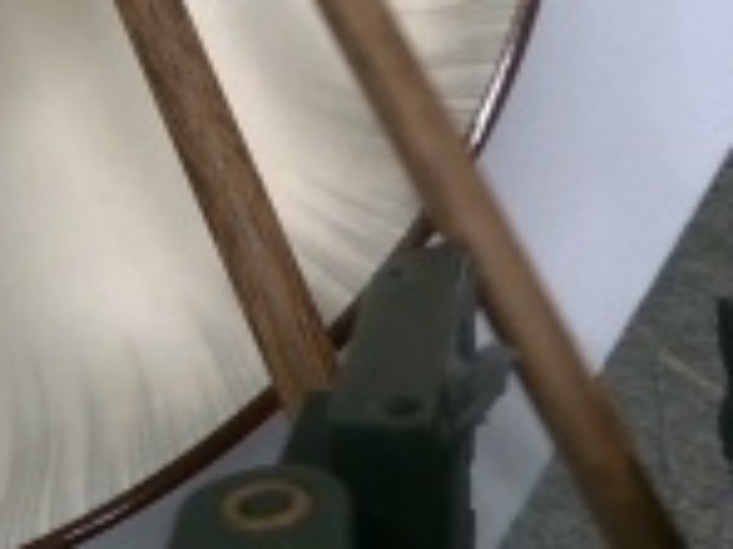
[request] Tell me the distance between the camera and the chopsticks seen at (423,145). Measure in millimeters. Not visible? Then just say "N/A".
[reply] 99
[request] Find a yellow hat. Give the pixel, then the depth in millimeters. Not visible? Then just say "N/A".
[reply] N/A
